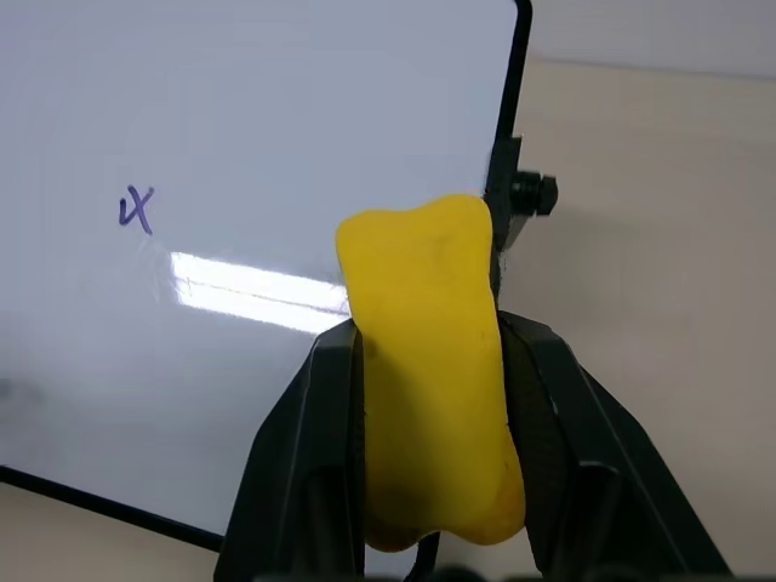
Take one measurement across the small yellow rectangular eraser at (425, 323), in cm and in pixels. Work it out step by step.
Physical span ≈ 6.2 cm
Endpoints: (414, 210), (447, 531)
Span in pixels = √((447 − 414)² + (531 − 210)²) = 323 px
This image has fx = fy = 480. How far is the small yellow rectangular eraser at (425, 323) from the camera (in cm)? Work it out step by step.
Depth = focal length × physical span / span in pixels = 480 × 6.2 / 323 = 9.2 cm
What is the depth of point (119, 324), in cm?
15.6
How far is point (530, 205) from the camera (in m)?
0.150
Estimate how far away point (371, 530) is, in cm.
8.3
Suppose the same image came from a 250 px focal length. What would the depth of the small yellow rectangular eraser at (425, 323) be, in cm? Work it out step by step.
Depth = focal length × physical span / span in pixels = 250 × 6.2 / 323 = 4.8 cm
